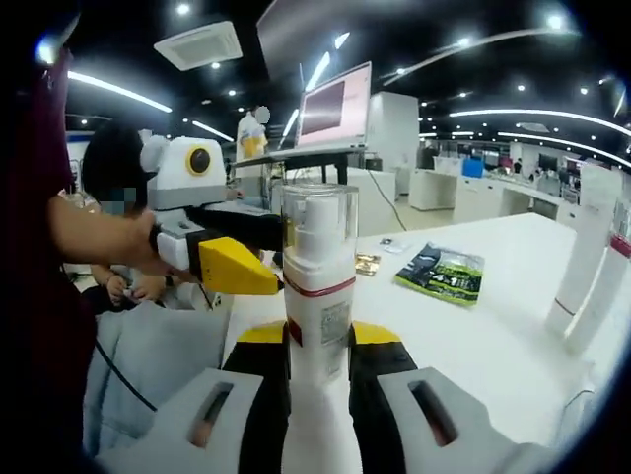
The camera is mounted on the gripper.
- the spot at pixel (312, 364) depth from viewpoint (mm): 90
- the spot at pixel (281, 155) vs the spot at pixel (174, 210) nearer: spot at pixel (174, 210)
- the spot at pixel (294, 166) distance to camera (mm): 566
- the spot at pixel (417, 216) to the spot at pixel (179, 361) depth separation (mm): 2794
- the spot at pixel (312, 364) distance from the spot at pixel (252, 161) (mm): 431
